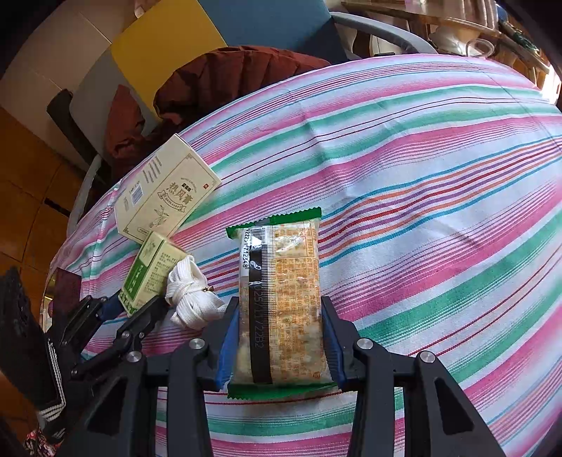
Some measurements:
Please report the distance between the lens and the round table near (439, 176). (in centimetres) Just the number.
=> 11.9
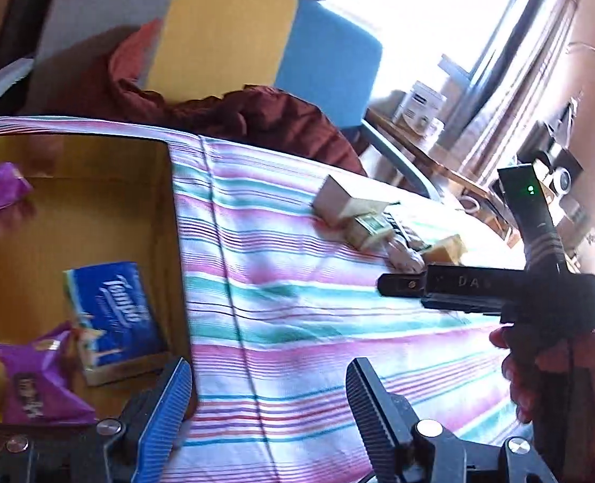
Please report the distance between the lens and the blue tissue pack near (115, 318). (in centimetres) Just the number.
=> 16.2
